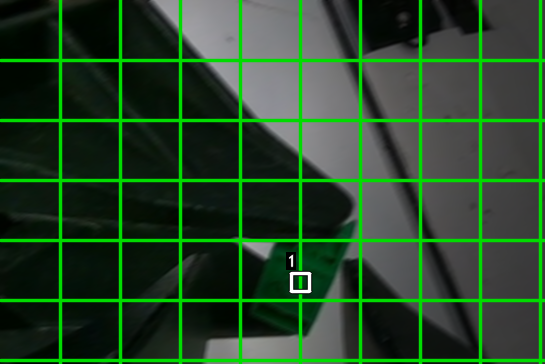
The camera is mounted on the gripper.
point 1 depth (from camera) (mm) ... 138
